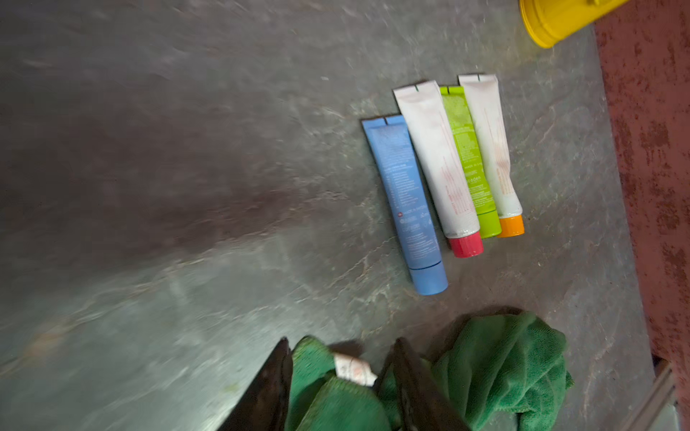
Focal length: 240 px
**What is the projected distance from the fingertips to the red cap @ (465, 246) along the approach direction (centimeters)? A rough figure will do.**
Roughly 13 centimeters.

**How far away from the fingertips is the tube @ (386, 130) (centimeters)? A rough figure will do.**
17 centimeters in a straight line.

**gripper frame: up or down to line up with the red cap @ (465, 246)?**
To aim directly at the red cap @ (465, 246), the end effector must shift, in its own frame, down.

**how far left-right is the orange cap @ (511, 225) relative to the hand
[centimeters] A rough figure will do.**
Roughly 18 centimeters right for the orange cap @ (511, 225).

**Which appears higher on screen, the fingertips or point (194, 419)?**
The fingertips are higher in the photo.

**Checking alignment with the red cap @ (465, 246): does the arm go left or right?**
Hmm, right.

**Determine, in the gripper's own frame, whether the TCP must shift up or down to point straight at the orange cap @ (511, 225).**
To aim directly at the orange cap @ (511, 225), the end effector must shift, in its own frame, down.

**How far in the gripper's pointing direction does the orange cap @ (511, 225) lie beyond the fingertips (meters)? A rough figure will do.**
Something like 0.16 meters.

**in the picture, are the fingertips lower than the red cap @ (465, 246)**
Yes.

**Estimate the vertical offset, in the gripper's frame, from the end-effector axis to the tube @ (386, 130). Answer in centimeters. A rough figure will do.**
The TCP, moving up or down in the gripper's frame to center on the tube @ (386, 130), needs to go 5 centimeters up.

